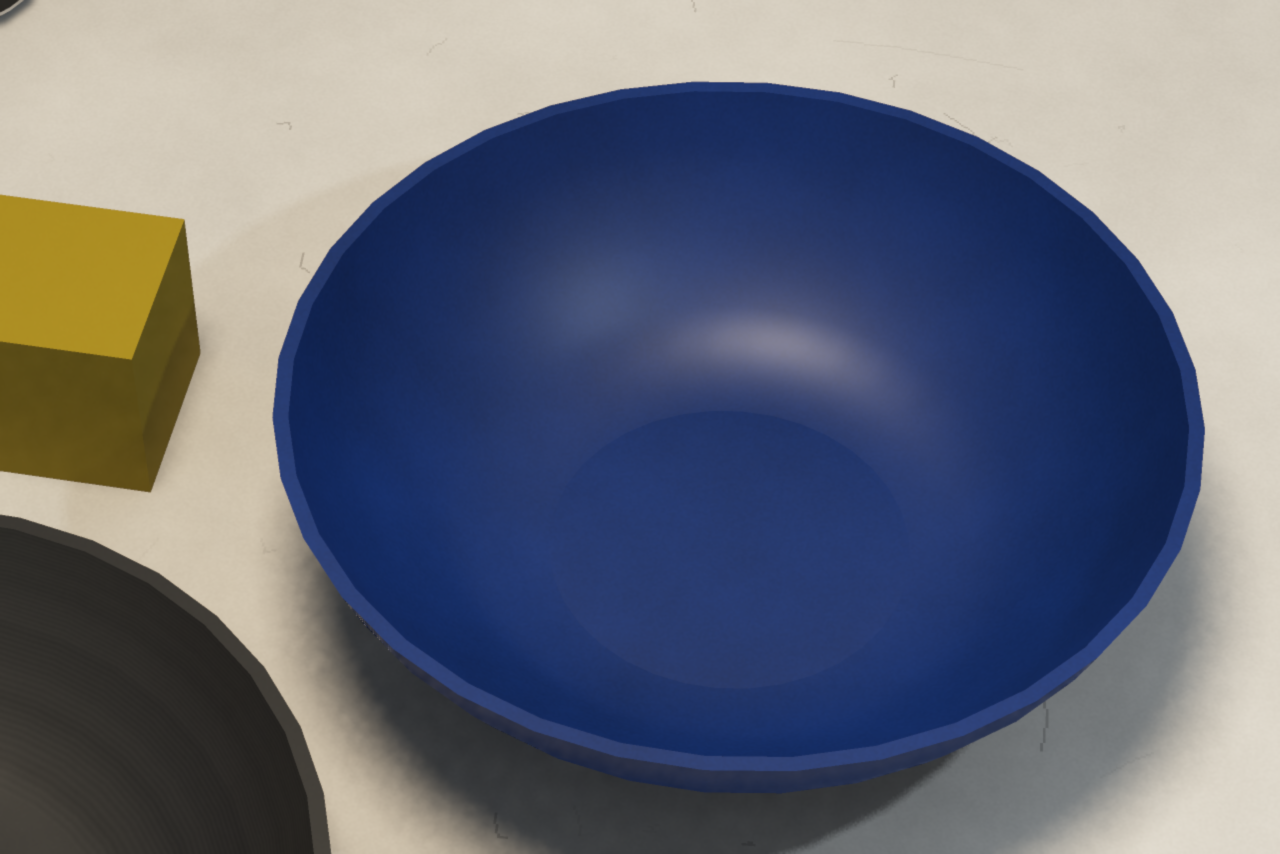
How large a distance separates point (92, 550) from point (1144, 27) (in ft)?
0.97

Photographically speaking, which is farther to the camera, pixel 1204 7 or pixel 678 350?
pixel 1204 7

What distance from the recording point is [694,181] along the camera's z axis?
2.211ft

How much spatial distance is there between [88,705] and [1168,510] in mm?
205

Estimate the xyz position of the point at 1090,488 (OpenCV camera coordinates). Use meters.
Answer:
(0.088, 0.012, 0.630)

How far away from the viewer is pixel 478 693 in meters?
0.56

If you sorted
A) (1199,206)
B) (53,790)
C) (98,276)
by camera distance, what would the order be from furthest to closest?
(1199,206), (98,276), (53,790)

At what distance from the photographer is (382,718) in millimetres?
617

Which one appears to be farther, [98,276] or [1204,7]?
[1204,7]

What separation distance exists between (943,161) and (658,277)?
0.07m

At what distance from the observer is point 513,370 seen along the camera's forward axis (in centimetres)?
66.2

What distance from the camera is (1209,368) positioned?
26.90 inches

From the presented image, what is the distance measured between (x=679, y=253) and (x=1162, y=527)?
13.2 cm

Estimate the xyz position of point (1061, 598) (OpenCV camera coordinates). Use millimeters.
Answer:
(81, 33, 615)

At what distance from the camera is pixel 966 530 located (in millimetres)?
645

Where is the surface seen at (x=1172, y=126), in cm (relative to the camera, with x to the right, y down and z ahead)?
(12.2, -6.9, 73.4)

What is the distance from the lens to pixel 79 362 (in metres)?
0.63

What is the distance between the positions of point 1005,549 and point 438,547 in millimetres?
112

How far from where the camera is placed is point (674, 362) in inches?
26.50

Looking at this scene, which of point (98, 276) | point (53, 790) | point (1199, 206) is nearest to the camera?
point (53, 790)

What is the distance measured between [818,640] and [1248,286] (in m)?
0.14

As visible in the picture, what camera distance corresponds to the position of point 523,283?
66.6 centimetres
